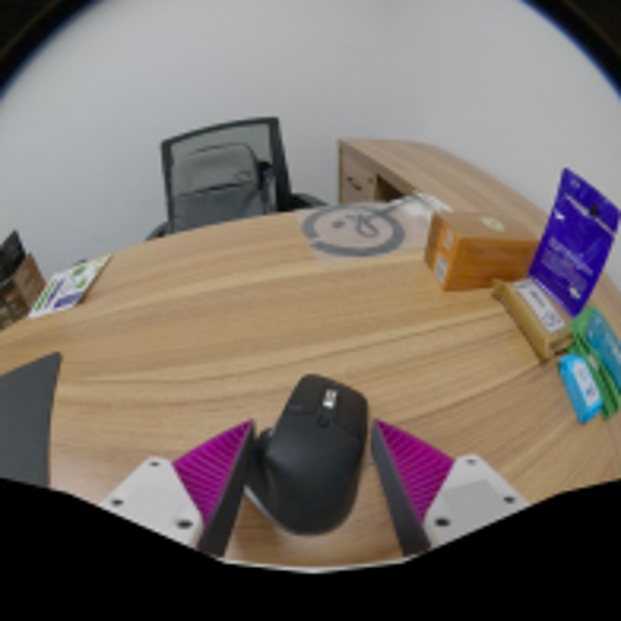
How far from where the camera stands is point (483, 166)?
818 mm

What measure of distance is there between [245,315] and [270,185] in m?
0.660

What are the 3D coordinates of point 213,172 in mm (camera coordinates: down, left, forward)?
(-415, 289, 722)

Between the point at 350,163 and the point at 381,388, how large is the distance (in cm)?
101.0

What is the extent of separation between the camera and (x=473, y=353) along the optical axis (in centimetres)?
24.4

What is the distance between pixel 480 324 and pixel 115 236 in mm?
1908

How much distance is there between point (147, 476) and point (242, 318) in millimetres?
218

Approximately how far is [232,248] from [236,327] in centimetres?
16.2

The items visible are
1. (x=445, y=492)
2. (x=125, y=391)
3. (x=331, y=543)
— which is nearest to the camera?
(x=445, y=492)

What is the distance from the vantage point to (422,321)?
277 millimetres

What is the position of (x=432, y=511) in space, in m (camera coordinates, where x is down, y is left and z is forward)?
(0.066, -0.041, 0.067)

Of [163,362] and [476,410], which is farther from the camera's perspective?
[163,362]

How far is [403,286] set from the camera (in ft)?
1.044

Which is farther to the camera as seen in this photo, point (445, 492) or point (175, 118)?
point (175, 118)

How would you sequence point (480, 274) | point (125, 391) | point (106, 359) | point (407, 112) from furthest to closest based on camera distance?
point (407, 112)
point (480, 274)
point (106, 359)
point (125, 391)

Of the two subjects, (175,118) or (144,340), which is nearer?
(144,340)

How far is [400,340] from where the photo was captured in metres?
0.261

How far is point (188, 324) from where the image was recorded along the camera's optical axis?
0.939 feet

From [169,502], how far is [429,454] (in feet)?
0.369

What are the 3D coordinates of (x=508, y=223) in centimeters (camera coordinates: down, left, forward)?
(-12.3, -27.0, 29.4)

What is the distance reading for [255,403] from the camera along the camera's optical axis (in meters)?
0.219

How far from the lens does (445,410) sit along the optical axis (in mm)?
204

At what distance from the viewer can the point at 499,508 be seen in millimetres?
56
